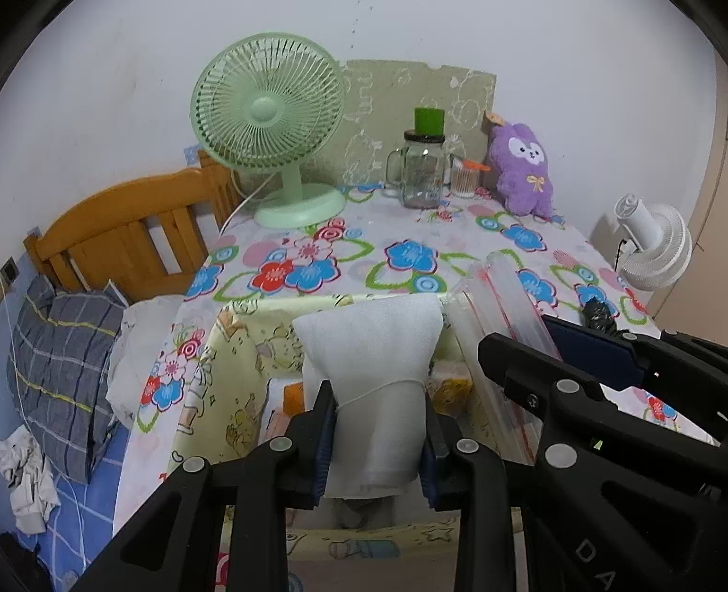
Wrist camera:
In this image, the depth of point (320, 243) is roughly 0.428 m.
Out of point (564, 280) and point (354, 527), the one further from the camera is point (564, 280).
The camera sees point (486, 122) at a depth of 0.508 m.
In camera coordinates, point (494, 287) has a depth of 0.117 m.
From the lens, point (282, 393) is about 0.231 m away.
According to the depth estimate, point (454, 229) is 0.450 m from the camera.
